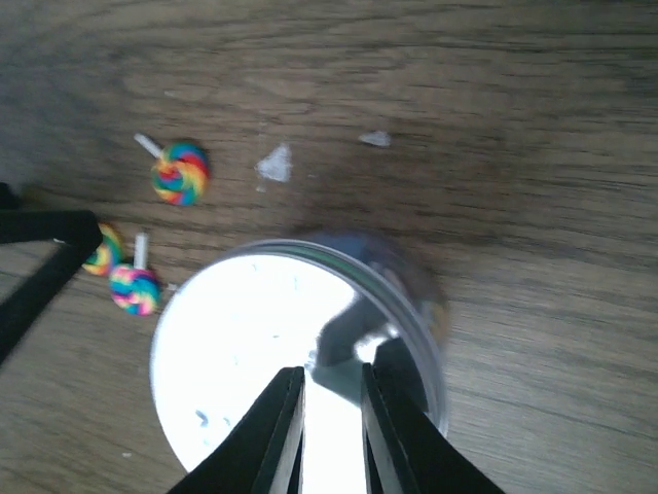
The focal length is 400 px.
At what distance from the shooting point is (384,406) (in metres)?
0.07

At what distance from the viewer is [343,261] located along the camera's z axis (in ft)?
0.34

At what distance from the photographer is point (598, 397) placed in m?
0.14

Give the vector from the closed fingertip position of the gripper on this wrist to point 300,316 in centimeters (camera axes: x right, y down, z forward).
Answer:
(-0.8, -1.7, 0.7)

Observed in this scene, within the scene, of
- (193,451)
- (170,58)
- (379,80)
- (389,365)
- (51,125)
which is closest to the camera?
(389,365)

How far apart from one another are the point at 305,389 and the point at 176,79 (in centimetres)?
14.2

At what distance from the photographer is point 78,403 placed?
0.747 feet

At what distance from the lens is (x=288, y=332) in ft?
0.34

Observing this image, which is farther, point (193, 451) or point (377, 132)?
point (377, 132)

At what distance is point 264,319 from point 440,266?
75 millimetres

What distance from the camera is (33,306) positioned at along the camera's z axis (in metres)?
0.14

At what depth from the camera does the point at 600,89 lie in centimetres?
12.5

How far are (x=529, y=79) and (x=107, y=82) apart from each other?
7.00 inches

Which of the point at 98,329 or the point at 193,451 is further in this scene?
the point at 98,329

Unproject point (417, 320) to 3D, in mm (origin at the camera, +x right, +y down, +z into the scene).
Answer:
(23, 19, 103)

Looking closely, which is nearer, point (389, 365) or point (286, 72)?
point (389, 365)

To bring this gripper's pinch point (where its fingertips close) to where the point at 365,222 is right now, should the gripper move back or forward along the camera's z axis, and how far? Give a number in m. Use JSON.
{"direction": "forward", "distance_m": 0.061}

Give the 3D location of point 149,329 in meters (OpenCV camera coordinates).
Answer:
(-0.089, 0.042, 0.201)

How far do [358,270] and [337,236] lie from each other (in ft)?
0.20

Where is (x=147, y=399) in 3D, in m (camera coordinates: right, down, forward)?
(-0.095, 0.081, 0.210)

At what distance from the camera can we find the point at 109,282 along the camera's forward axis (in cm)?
20.4

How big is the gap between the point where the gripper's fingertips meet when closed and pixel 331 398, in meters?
0.01

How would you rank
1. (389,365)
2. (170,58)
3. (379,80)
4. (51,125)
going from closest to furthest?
1. (389,365)
2. (379,80)
3. (170,58)
4. (51,125)

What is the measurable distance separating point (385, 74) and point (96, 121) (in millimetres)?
139

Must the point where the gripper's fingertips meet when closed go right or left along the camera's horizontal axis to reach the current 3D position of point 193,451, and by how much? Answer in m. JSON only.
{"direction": "left", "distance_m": 0.042}

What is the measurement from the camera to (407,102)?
0.473 ft
